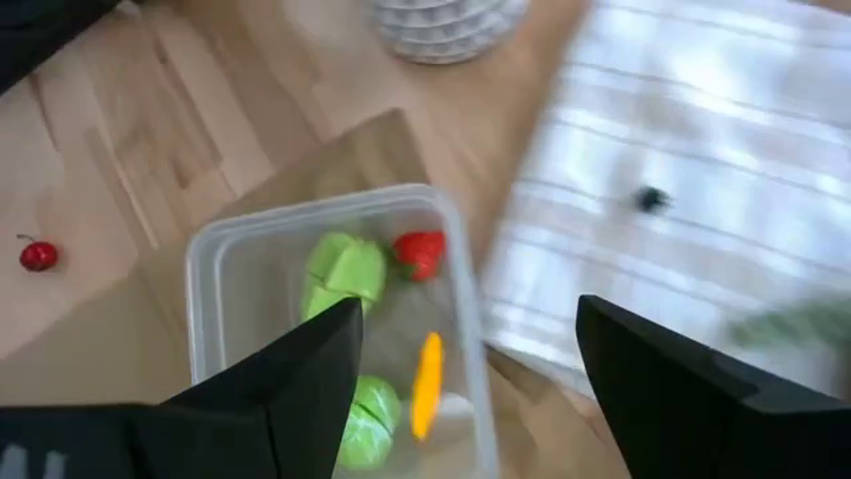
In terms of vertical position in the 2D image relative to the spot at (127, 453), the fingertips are further up.
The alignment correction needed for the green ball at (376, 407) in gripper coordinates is 1.7in left and 4.8in down.
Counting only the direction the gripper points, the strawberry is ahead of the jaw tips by 6.0in.
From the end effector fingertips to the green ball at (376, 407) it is 6.5in.
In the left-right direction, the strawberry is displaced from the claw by 0.7in left.
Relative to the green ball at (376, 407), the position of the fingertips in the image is higher.
